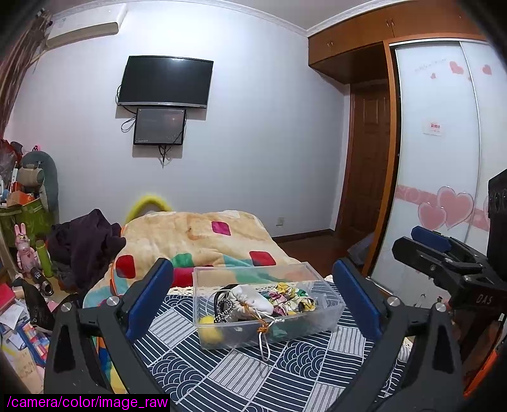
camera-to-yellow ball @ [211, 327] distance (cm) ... 22.3
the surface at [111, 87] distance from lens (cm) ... 100.7
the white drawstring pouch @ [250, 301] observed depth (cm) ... 27.9
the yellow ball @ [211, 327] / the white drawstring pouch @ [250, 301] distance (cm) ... 7.9
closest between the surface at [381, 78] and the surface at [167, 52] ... surface at [167, 52]
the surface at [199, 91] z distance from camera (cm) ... 129.9
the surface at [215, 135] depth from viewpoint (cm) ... 152.5
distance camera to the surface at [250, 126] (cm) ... 163.4
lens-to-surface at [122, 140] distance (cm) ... 118.6
